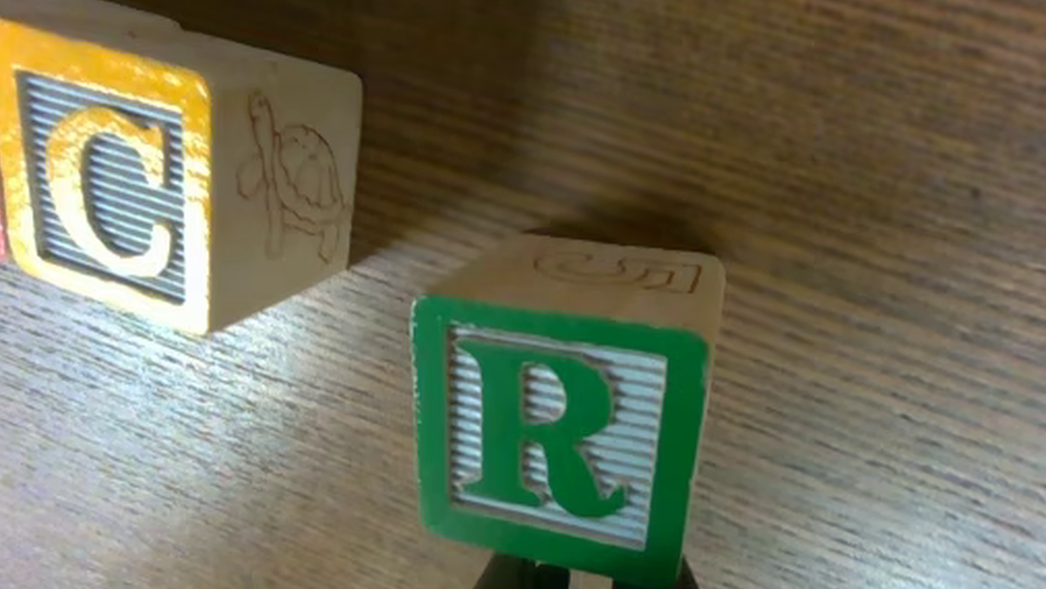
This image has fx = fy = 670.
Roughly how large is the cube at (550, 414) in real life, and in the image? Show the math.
True span ≈ 3.9 cm
Edge pixels: (527, 557), (578, 243)
Span in pixels = sqrt((578 - 527)^2 + (557 - 243)^2) = 318 px
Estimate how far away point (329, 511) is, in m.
0.124
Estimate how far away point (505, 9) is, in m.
0.085
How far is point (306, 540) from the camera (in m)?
0.128
